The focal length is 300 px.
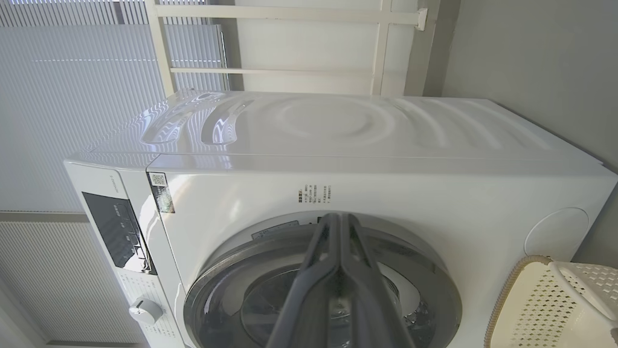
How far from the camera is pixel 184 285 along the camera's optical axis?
49.2 cm

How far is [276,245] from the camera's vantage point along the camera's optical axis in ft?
1.271

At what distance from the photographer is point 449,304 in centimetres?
41.1

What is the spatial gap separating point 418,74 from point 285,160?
766 mm

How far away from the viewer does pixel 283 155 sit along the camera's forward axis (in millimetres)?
420

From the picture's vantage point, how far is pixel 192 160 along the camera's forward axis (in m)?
0.415

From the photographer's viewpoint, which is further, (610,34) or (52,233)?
(52,233)

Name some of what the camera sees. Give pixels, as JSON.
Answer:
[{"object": "white slatted window blinds", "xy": [64, 47]}]

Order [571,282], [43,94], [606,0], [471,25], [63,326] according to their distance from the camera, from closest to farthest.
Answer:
[571,282] → [606,0] → [471,25] → [43,94] → [63,326]

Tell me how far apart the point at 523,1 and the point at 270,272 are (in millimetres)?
739

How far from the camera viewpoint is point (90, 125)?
4.039ft

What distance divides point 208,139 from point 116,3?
0.904 m

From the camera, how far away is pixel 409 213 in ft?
1.322

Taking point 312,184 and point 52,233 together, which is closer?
point 312,184

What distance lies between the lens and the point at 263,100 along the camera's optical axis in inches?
24.86

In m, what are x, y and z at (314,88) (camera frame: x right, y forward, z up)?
(0.024, 1.105, 0.320)

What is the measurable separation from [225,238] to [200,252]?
0.159ft

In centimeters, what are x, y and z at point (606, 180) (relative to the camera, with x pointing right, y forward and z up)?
(40.3, 35.8, -0.8)
